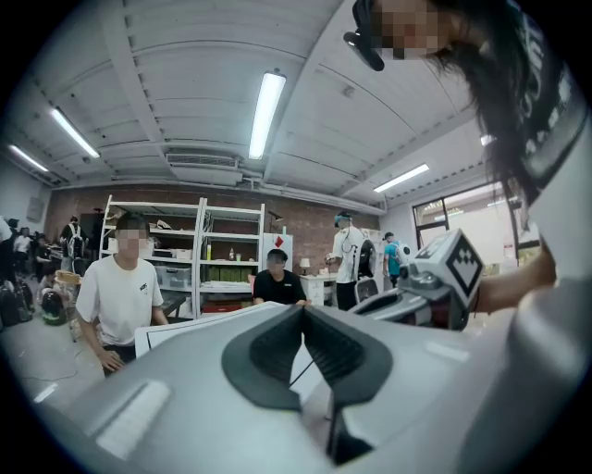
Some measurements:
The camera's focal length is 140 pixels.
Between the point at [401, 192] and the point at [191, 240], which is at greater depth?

The point at [401, 192].

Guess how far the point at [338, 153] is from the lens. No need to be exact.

Roughly 2.3 m.

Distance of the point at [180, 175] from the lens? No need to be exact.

Roughly 2.1 m.

